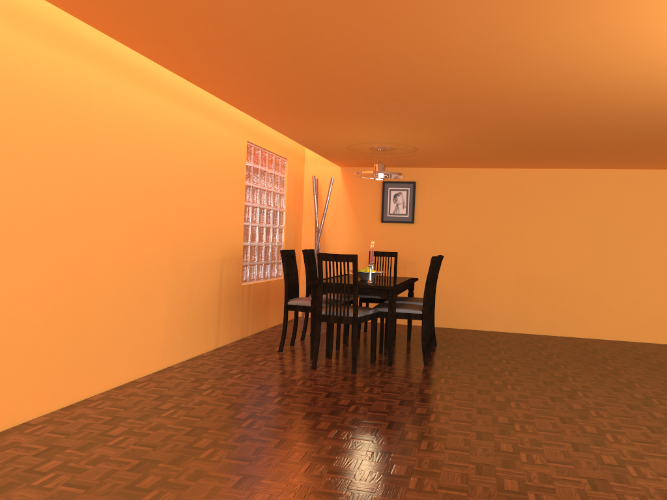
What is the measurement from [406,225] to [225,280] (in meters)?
2.39

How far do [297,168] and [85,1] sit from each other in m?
4.28

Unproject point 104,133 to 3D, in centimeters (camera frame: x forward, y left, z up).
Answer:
(310, 123, 63)

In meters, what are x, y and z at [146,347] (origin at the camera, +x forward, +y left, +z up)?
(3.59, 1.16, -0.61)

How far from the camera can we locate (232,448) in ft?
7.95

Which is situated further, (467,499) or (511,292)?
(511,292)

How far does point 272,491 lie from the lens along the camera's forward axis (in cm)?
202

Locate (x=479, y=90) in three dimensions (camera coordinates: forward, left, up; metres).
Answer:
(3.06, -0.77, 0.85)

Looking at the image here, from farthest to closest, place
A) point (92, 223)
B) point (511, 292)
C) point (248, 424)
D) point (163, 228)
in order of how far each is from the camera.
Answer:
point (511, 292)
point (163, 228)
point (92, 223)
point (248, 424)

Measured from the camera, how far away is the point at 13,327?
2552mm

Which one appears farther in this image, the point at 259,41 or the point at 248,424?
the point at 248,424

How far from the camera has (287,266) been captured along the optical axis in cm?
460

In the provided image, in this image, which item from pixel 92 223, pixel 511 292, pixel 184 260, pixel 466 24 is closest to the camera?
pixel 466 24

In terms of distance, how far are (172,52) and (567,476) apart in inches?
96.8

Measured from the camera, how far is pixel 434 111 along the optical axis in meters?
3.59

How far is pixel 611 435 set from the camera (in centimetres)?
279

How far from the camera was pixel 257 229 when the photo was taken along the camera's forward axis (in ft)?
17.4

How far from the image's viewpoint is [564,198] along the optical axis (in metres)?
5.90

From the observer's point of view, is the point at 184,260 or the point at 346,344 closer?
the point at 184,260

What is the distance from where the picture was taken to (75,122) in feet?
9.44

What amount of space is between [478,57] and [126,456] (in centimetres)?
222

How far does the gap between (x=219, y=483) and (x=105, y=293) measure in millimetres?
1506

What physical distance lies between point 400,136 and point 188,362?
2299 millimetres
